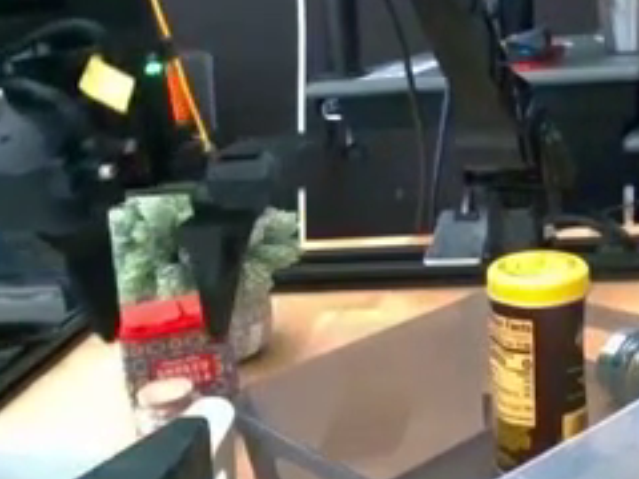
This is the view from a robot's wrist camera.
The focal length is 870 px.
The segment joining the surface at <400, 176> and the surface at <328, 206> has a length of 12 cm.
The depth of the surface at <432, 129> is 114 cm.
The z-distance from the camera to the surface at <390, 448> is 45 cm.
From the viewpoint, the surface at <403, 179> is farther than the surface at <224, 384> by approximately 69 cm.
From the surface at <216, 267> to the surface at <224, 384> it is 14 cm.
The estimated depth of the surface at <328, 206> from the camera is 127 cm.
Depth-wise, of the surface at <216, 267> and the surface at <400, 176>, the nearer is the surface at <216, 267>.
